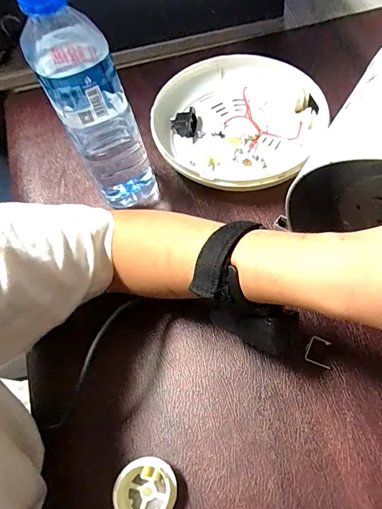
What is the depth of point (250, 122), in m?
0.442
